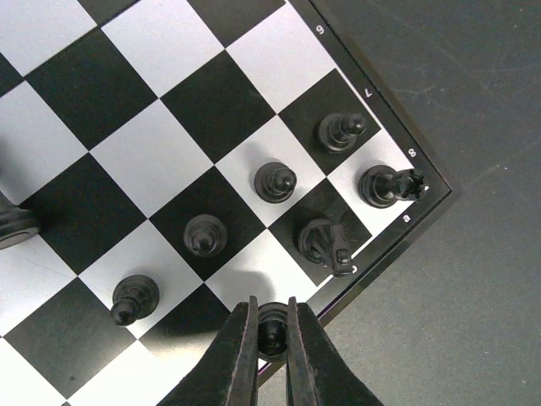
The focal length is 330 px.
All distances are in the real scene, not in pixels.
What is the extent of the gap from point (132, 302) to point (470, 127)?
6.64 inches

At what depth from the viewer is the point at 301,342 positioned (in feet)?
0.218

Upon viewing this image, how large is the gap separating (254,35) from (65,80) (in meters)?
0.071

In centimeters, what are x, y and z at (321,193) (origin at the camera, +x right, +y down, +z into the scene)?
(2.0, -0.5, 13.3)

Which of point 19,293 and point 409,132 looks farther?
point 409,132

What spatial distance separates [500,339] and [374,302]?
73 millimetres

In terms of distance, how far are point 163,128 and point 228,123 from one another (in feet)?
0.079

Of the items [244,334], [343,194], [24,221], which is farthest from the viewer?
[343,194]

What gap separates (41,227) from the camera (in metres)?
0.114

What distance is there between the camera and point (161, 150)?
12.2 centimetres

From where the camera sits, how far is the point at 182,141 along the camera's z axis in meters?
0.123

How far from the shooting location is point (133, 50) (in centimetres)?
12.0

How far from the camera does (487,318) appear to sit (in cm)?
16.5

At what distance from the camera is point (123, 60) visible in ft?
0.391

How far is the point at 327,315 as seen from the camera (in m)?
0.134

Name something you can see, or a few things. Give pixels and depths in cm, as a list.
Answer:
- black rook (385, 186): 12.3 cm
- board (177, 161): 12.3 cm
- black knight (325, 243): 11.6 cm

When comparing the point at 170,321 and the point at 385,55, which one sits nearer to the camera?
the point at 170,321

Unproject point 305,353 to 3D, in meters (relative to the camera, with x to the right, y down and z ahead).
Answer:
(0.006, 0.028, 0.062)
